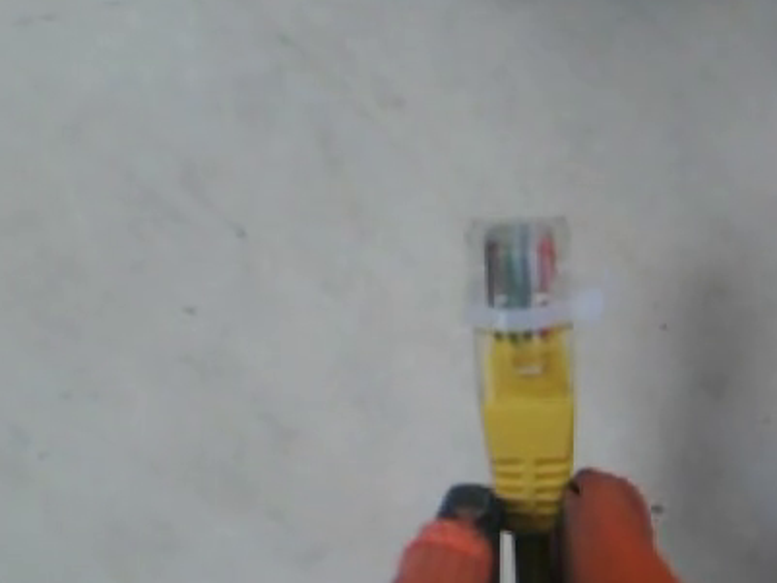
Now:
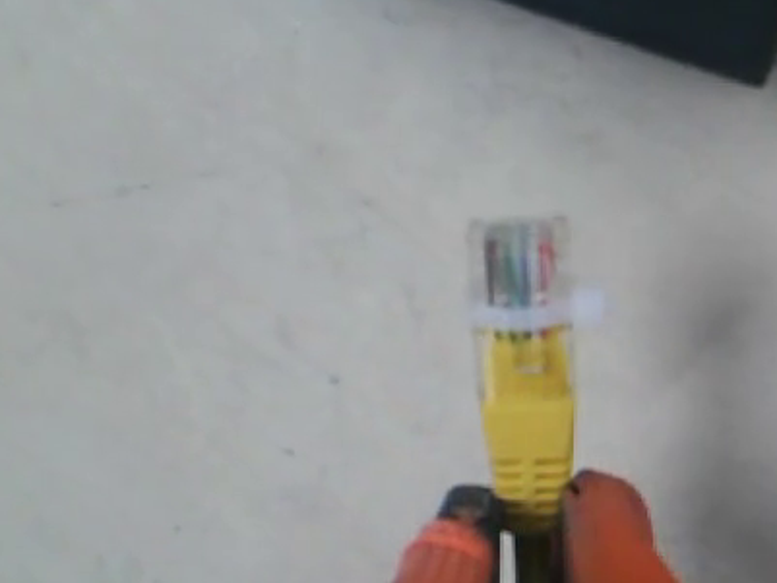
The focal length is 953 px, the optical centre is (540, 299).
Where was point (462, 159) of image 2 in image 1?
[386, 0]
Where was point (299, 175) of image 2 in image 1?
[217, 12]
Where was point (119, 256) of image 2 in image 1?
[20, 95]
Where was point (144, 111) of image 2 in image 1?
out of view
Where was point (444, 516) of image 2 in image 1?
on the gripper
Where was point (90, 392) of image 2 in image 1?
out of view
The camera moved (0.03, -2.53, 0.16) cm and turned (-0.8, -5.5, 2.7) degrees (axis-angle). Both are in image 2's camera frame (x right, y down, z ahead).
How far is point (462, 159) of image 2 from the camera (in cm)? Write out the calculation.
In image 1: (386, 0)
Lens distortion: small
Corrected for the turn = (386, 0) rotated by (0.8, 5.5, -2.7) degrees = (464, -6)
Disparity in y = -6 - 159 = -165 px
Pixels from centre = -6 - 299 = -305 px
Depth = (focal length · move down - pixels from centre · move ahead) / disparity = (953 · (-2.53) - (-305) · 0.16) / (-165) = (-2411.09 - (-48.8)) / (-165) = -2362.29 / (-165) = 14.3 cm
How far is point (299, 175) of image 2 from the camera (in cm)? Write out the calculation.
In image 1: (217, 12)
Lens distortion: small
Corrected for the turn = (217, 12) rotated by (0.8, 5.5, -2.7) degrees = (302, 19)
Disparity in y = 19 - 175 = -156 px
Pixels from centre = 19 - 299 = -280 px
Depth = (focal length · move down - pixels from centre · move ahead) / disparity = (953 · (-2.53) - (-280) · 0.16) / (-156) = (-2411.09 - (-44.8)) / (-156) = -2366.29 / (-156) = 15.2 cm
